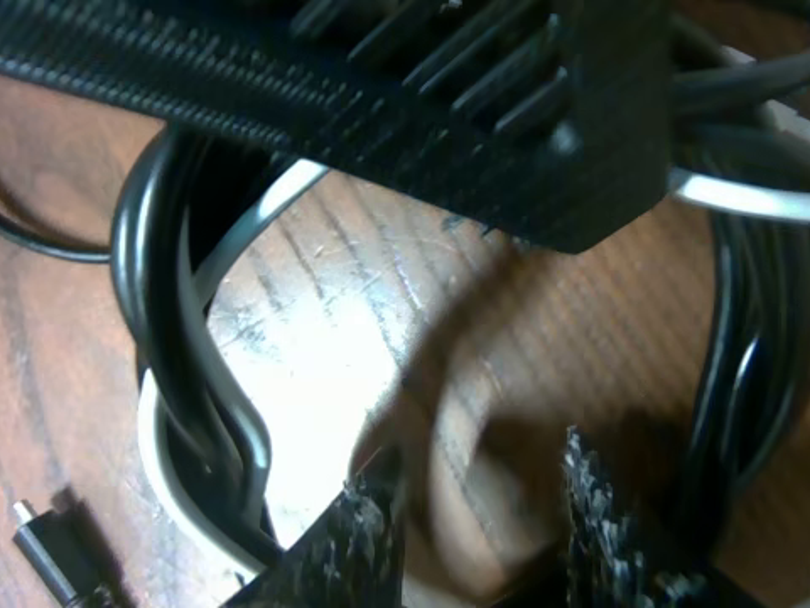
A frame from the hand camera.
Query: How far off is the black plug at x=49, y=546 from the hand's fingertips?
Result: Approx. 11.4 cm
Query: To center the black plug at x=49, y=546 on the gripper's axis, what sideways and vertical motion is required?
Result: Left 10.4 cm and down 3.9 cm
